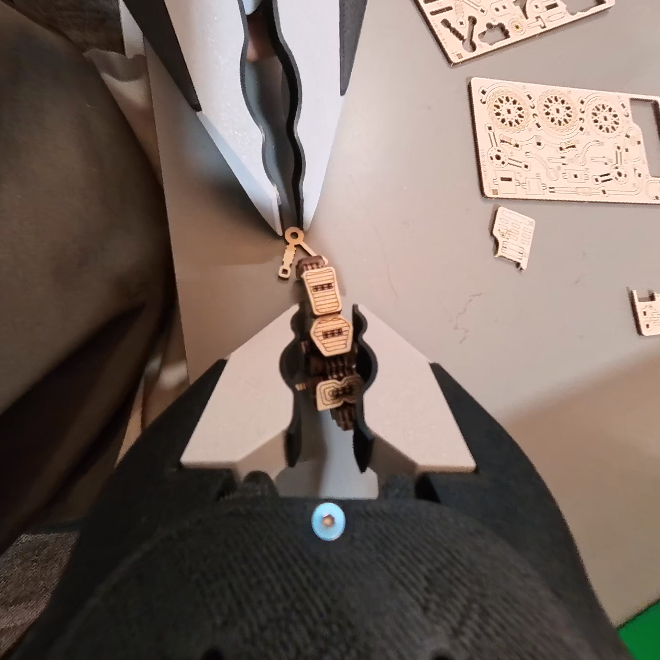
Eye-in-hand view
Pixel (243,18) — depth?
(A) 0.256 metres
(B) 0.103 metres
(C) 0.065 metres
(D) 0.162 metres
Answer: (B)
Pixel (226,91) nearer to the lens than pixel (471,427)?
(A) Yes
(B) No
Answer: (B)
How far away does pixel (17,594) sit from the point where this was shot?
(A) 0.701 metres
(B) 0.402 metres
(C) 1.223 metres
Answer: (A)
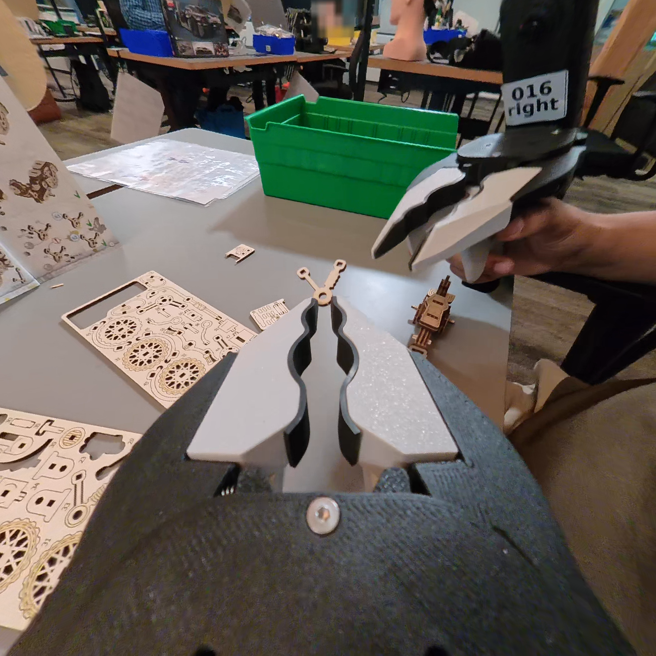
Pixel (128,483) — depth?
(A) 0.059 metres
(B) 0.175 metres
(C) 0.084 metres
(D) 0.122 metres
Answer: (A)
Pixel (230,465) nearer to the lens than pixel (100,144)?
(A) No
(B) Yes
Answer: (B)
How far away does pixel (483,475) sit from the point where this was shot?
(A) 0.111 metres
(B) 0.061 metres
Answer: (B)
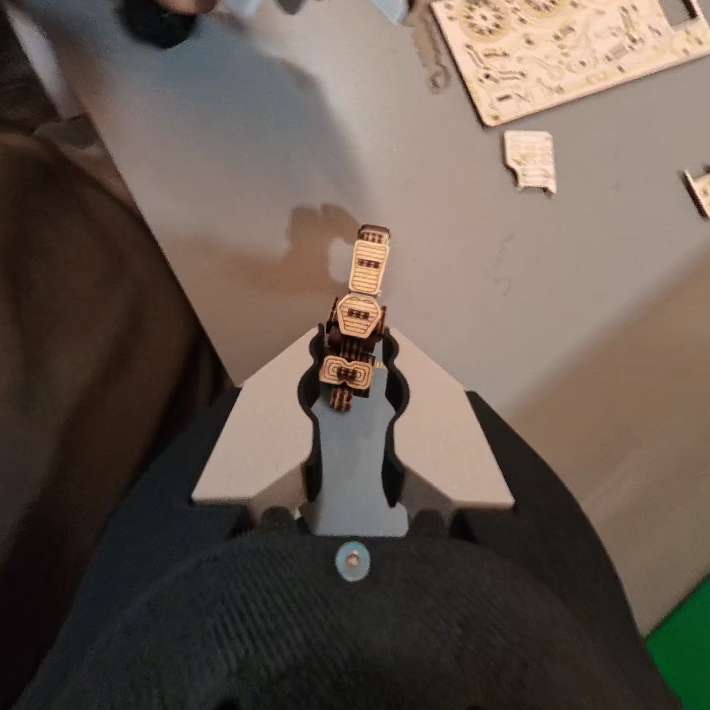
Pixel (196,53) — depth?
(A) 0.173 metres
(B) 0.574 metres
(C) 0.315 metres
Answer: (A)
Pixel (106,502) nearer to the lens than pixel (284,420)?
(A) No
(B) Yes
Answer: (A)
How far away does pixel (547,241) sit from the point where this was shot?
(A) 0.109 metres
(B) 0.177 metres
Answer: (B)
